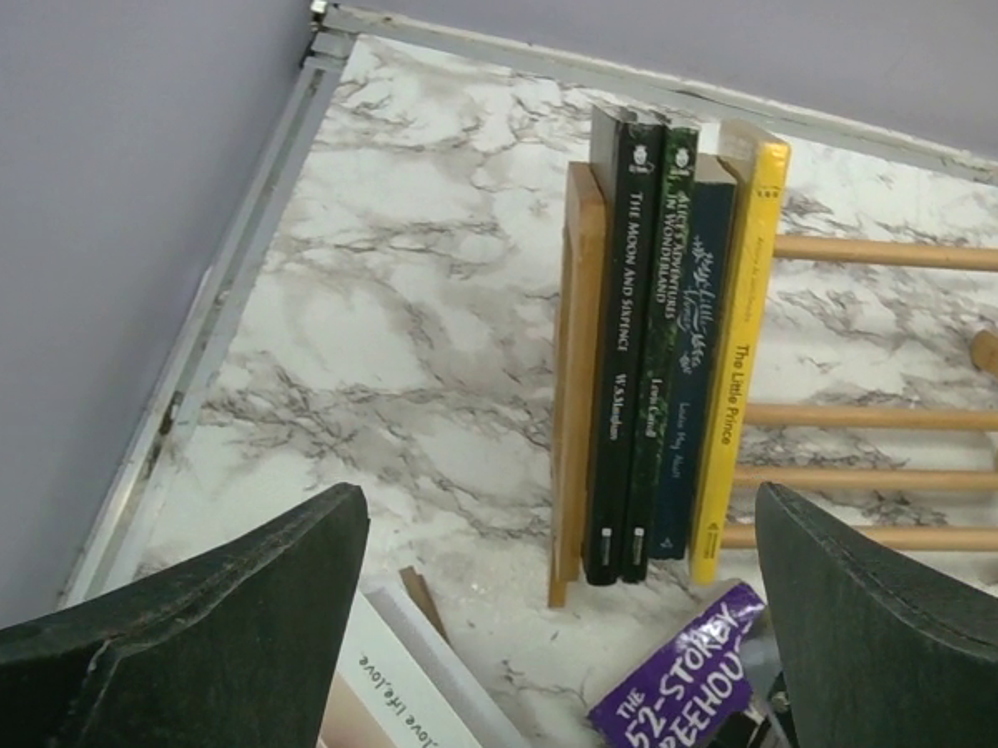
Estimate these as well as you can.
How much left-right adjustment before the fingers are lined up with the yellow book at 755,150 in cm?
Answer: right: 7.3 cm
what is distance of the yellow book at 755,150 to the camera
Give it in cm.
Answer: 28.4 cm
